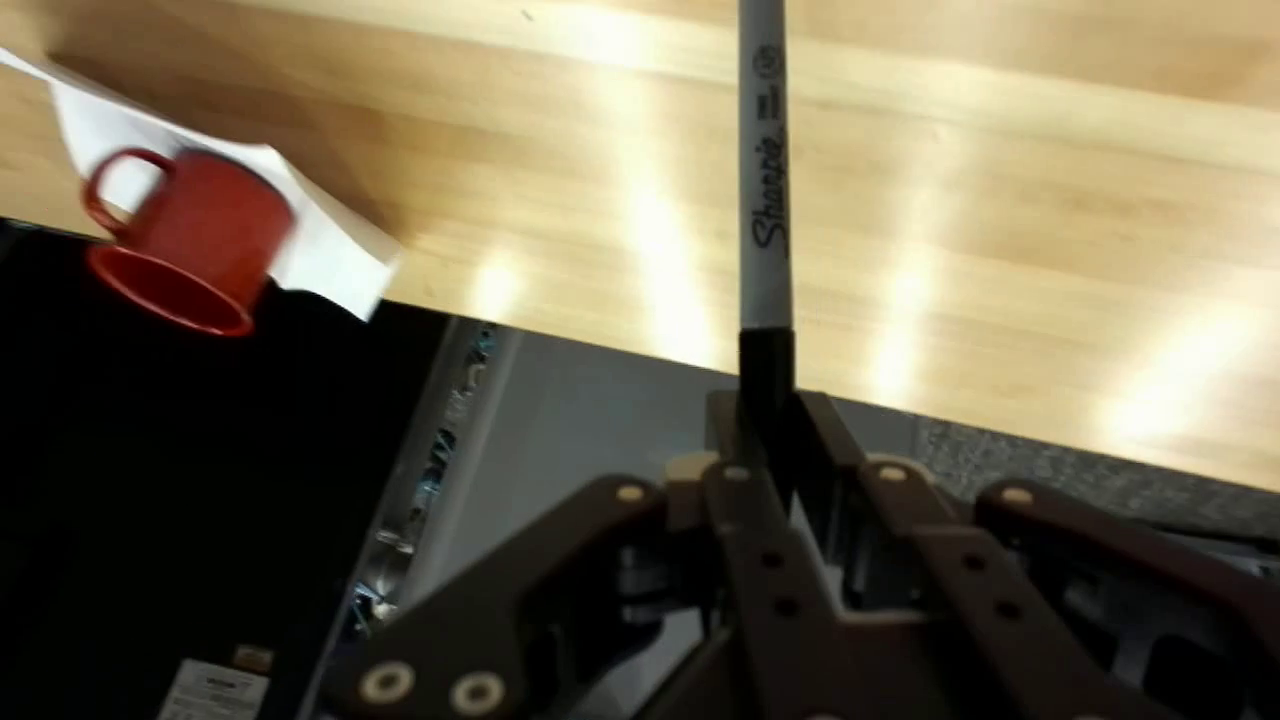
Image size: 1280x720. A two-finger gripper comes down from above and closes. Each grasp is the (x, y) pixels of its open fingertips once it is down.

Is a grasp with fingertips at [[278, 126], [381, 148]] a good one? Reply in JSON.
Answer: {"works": false, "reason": "off_balance"}

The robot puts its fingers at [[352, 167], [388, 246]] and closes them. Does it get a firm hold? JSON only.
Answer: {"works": false, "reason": "finger_hits_object"}

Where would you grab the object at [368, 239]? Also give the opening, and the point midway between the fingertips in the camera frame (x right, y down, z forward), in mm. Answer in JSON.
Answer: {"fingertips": [[331, 194], [399, 207]], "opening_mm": 42, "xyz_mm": [-158, -91, 419]}

